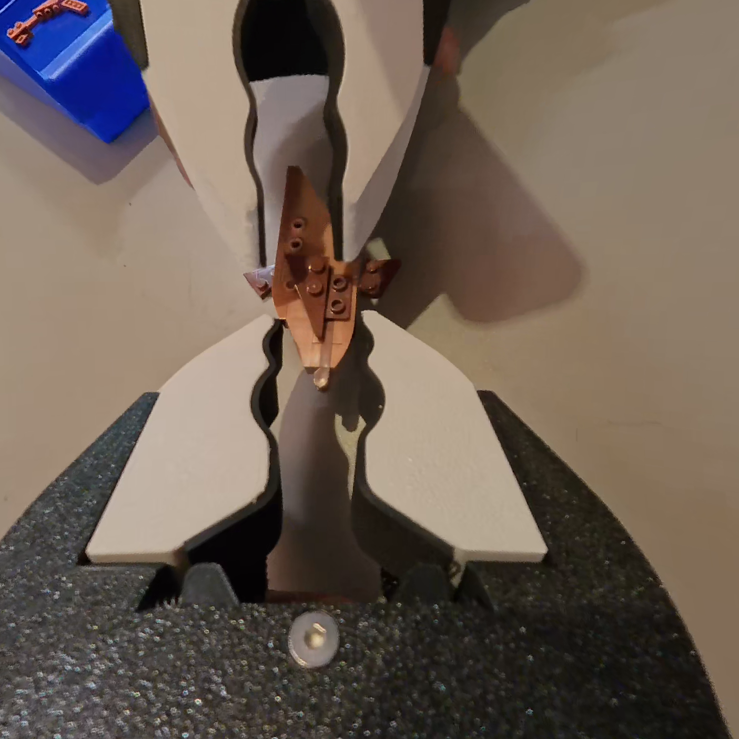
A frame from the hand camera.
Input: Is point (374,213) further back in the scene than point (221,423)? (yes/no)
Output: Yes.
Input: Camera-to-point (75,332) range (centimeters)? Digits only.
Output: 19.2
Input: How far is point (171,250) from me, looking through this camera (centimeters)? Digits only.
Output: 20.0
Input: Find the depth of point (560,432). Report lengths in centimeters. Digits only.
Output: 14.6
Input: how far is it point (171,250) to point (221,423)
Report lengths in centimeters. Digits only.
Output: 15.4
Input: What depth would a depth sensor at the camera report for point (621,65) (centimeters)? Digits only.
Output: 19.2
